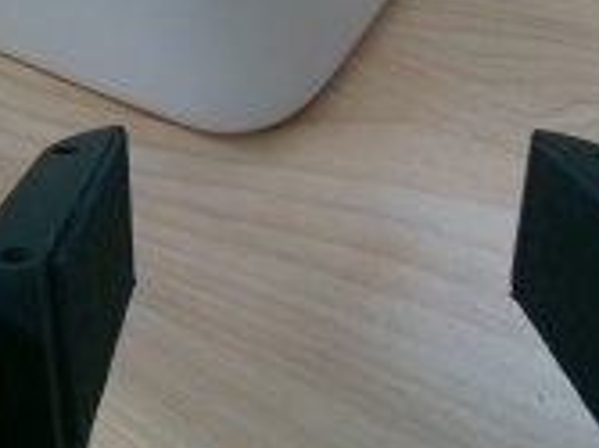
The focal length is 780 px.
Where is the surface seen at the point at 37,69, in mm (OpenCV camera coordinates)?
(-93, -54, 268)

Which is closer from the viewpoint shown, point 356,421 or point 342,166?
point 356,421

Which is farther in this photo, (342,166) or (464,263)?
(342,166)

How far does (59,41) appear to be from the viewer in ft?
0.755

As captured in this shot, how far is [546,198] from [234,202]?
0.459 feet

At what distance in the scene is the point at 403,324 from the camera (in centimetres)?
20.0

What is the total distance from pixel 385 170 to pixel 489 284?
4.4 cm

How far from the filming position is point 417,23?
249 mm

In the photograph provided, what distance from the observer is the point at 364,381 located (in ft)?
0.640

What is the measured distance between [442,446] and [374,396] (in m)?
0.019

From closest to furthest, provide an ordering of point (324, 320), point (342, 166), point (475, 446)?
point (475, 446), point (324, 320), point (342, 166)

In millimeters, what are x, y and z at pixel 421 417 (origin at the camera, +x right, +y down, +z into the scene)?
(28, 45, 189)

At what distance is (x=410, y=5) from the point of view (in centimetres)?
25.4

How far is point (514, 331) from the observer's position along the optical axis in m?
0.195

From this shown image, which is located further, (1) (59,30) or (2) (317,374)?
(1) (59,30)

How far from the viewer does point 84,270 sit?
79 mm

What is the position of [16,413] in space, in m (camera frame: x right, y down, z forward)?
(-0.027, 0.018, 0.075)

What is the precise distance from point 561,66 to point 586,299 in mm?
160

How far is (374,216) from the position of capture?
217 millimetres

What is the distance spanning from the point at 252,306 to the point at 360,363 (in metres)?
0.033

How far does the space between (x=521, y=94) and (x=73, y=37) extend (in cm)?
13.2

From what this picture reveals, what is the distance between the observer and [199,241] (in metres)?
0.222

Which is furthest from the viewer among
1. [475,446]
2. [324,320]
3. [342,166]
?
[342,166]
